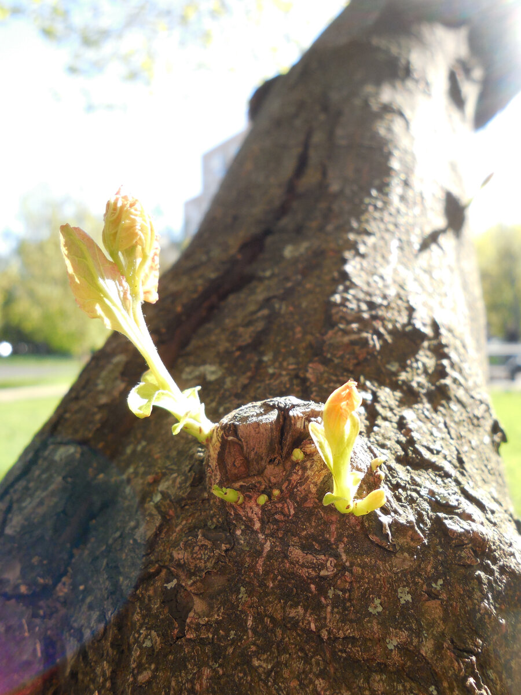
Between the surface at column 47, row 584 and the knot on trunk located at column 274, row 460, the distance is 3 inches.
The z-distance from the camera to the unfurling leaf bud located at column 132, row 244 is 5 inches.
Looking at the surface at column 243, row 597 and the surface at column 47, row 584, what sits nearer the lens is the surface at column 243, row 597.
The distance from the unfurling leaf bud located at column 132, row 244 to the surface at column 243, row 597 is 4 inches.
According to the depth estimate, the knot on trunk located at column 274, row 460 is 5 inches from the camera.
